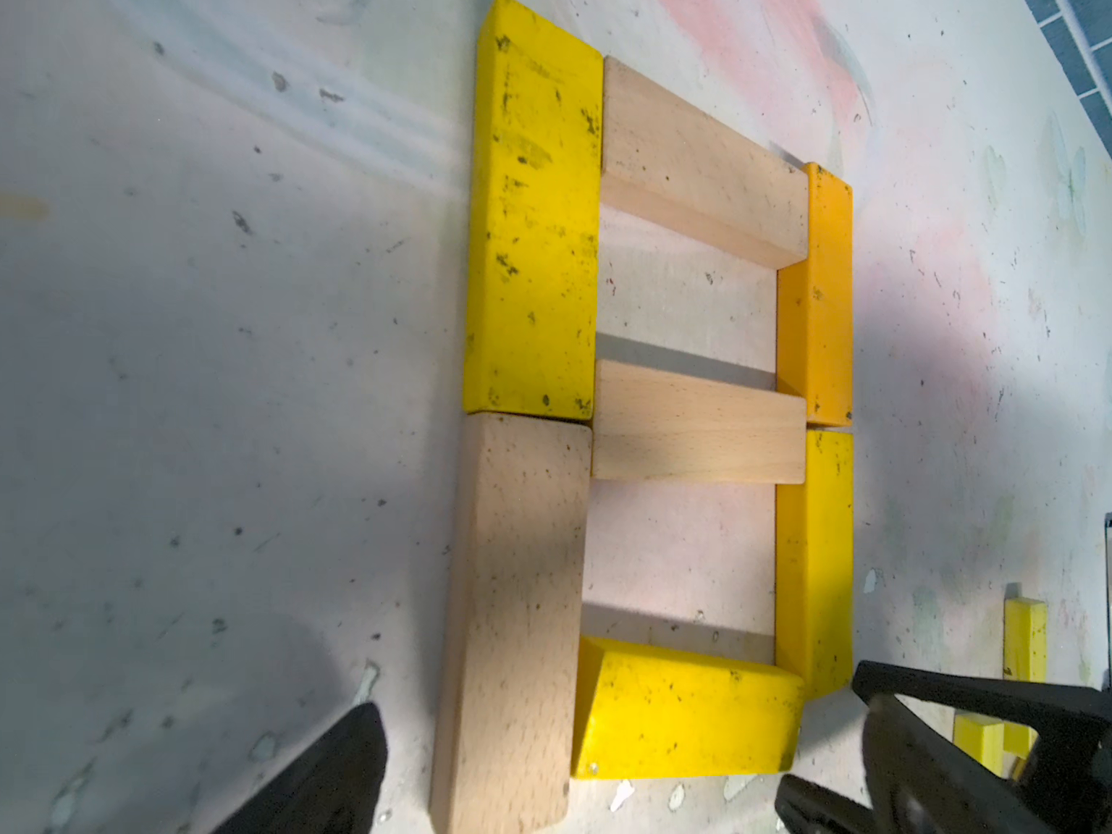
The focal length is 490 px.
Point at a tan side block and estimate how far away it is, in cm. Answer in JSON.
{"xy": [507, 625], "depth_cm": 10.9}
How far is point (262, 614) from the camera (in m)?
0.095
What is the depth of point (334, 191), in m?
0.104
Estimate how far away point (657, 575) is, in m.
0.152
